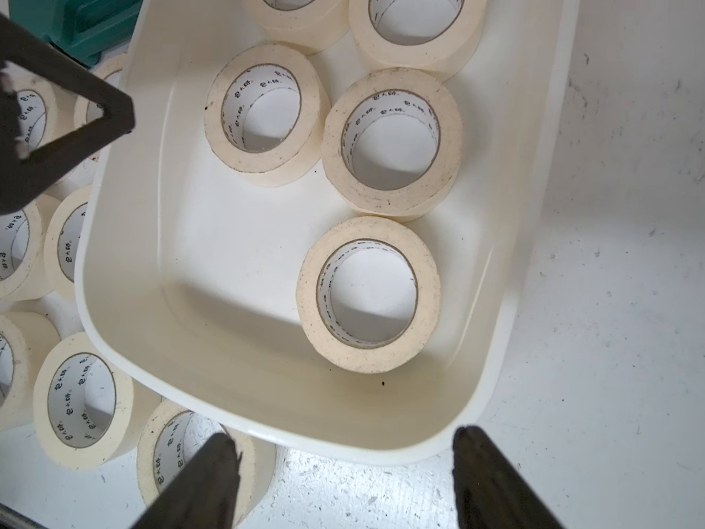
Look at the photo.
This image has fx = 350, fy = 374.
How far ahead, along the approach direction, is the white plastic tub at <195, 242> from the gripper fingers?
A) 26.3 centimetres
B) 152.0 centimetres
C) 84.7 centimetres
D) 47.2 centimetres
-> A
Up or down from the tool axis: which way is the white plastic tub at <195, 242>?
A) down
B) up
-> A
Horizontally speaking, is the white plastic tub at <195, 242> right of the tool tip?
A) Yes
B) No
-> B
